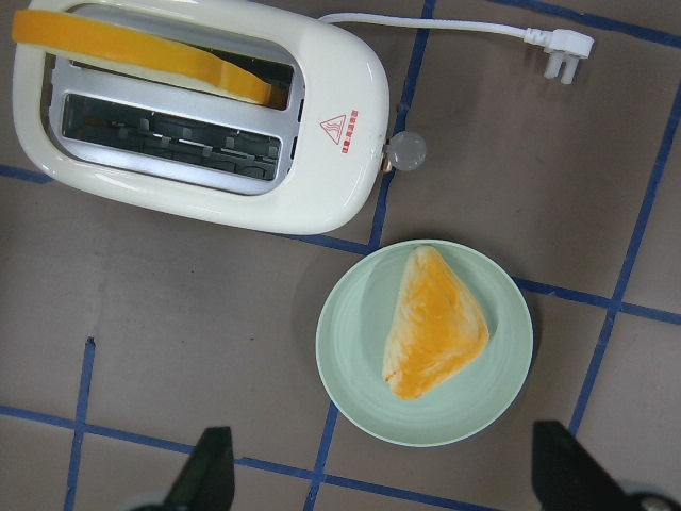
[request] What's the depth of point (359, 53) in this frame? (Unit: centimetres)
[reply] 28.2 cm
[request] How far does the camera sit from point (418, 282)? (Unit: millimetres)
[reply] 426 mm
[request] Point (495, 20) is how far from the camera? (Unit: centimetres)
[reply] 42.5 cm
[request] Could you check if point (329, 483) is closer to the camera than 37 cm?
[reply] No
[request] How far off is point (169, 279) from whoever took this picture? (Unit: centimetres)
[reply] 46.7 cm
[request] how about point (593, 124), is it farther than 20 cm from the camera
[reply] Yes
